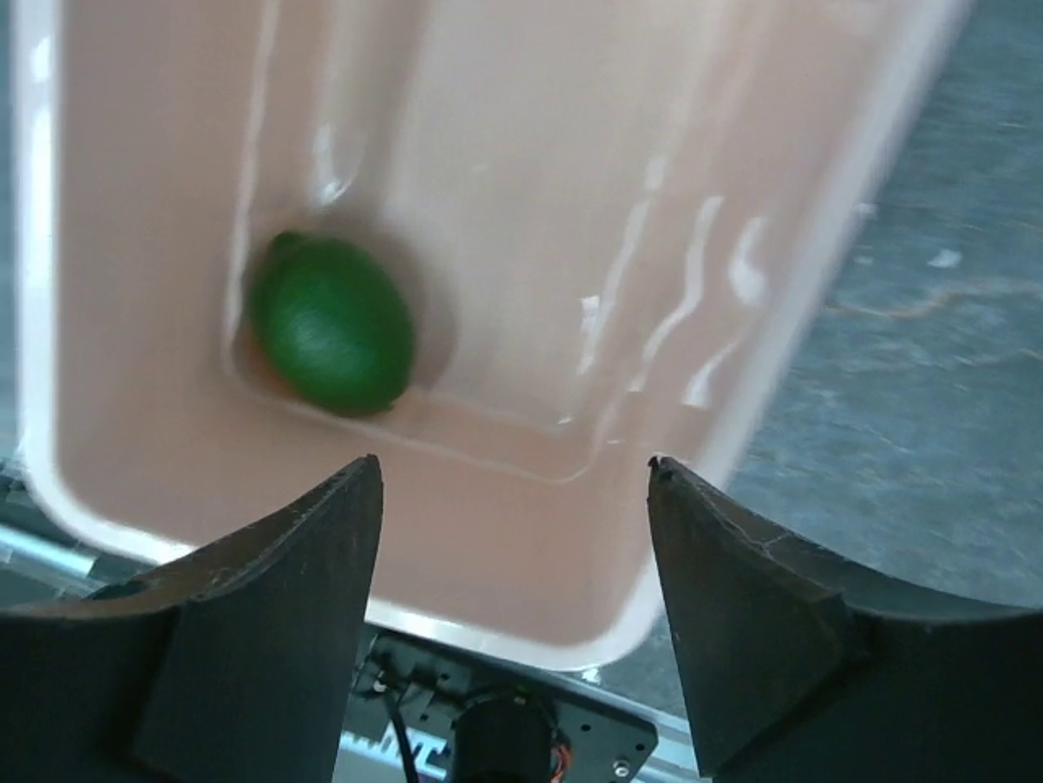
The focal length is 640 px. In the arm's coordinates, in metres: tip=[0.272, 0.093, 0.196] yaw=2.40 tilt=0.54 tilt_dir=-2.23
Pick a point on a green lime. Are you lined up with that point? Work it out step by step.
Green lime: pixel (328, 310)
Spot straight below the gripper: (533, 300)
Offset right in the image ≈ -0.087 m
Offset up in the image ≈ 0.006 m
Image right, in the arm's axes = (cos(yaw), sin(yaw)) = (cos(2.40), sin(2.40)) = (-0.737, 0.675)
Image up, in the arm's axes = (-sin(yaw), cos(yaw)) = (-0.675, -0.737)
Move = offset right × image right + offset up × image up = -0.087 × (-0.737, 0.675) + 0.006 × (-0.675, -0.737) = (0.060, -0.063) m
Target = tip + move = (0.272, 0.093) + (0.060, -0.063) = (0.332, 0.030) m
Length of the move = √(0.060² + (-0.063)²) = 0.087 m
Lined up (within 0.02 m)? 0.087 ≥ 0.02, so no
